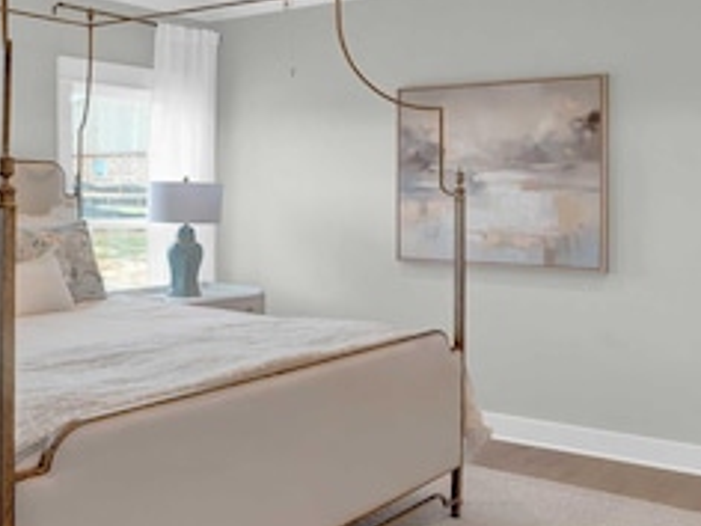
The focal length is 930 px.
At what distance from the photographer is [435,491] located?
158 inches

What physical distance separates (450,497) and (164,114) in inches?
115

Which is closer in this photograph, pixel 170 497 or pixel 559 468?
pixel 170 497

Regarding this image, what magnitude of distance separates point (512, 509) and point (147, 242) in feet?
9.12

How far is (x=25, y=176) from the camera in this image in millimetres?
4614

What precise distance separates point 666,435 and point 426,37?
2346mm

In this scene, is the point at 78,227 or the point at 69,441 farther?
the point at 78,227

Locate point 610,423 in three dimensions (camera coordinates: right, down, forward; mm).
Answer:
(1231, 767, 4772)

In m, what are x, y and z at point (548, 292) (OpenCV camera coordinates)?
(0.97, 0.14, 4.89)

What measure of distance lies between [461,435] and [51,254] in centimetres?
192

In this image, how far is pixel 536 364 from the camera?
4.94m

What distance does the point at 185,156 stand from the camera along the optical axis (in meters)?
5.63

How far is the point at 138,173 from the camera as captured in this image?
553 centimetres

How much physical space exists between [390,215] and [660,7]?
5.73 ft

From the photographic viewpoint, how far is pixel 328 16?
17.9ft

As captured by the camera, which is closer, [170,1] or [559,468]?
[559,468]

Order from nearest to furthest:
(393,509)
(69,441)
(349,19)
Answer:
(69,441)
(393,509)
(349,19)

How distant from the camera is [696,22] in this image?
4422 mm

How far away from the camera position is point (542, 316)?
16.1 feet

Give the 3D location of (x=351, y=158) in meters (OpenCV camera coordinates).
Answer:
(-0.01, -0.61, 5.44)

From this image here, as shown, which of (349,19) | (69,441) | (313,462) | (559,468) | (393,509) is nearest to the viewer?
(69,441)

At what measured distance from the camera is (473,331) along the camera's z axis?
5.11m

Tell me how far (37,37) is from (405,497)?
303cm
